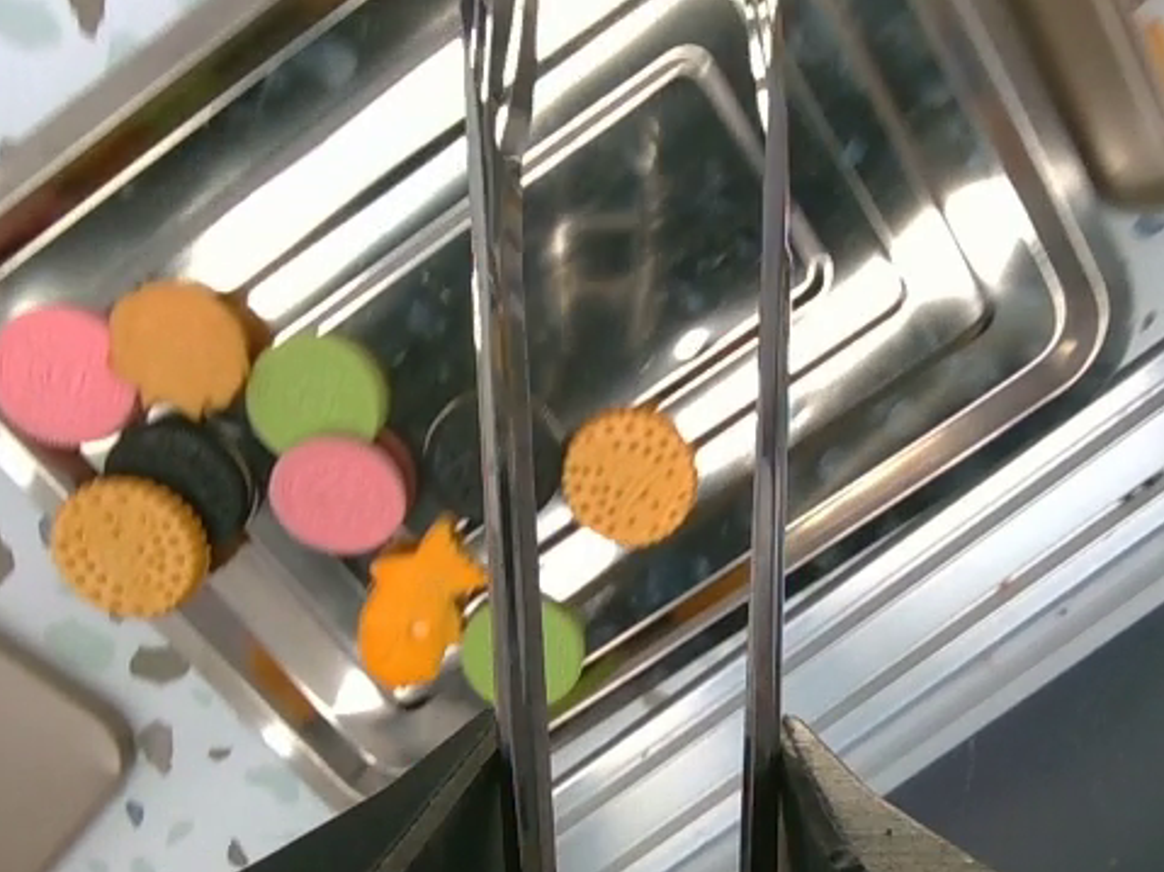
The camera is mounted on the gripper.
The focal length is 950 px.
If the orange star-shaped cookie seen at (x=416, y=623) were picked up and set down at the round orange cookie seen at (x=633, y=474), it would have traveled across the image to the right.
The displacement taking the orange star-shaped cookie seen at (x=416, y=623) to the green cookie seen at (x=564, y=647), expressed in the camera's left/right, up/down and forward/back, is 0.051 meters to the right, 0.010 meters down and 0.014 meters forward.
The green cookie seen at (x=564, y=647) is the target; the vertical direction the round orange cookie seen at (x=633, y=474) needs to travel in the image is down.
